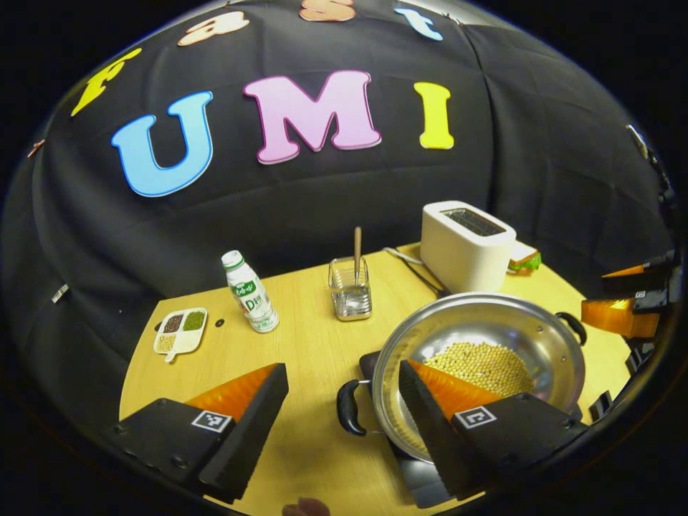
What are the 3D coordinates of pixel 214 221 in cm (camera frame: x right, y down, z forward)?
(-36.8, -12.2, 57.4)

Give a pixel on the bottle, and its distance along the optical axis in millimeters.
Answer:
(250, 292), 390 millimeters

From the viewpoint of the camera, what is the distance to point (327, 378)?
0.329 meters

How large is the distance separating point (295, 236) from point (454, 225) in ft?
1.495

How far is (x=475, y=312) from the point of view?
0.911ft

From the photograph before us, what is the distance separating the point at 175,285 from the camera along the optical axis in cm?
60.4

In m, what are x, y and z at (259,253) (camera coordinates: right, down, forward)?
(-0.261, -0.017, 0.672)

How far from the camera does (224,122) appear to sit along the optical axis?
1.466 ft

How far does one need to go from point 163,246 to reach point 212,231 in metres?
0.178

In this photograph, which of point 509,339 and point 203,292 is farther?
point 203,292

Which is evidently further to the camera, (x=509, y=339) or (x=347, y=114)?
(x=347, y=114)

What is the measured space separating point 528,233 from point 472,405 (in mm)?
1050

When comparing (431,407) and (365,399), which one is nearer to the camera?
(431,407)

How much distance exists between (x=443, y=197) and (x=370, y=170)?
31.3 centimetres

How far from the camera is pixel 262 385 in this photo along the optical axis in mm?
100

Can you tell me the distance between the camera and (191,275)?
2.020ft

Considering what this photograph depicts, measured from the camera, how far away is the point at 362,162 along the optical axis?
2.051 ft

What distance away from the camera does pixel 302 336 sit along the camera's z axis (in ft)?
1.403
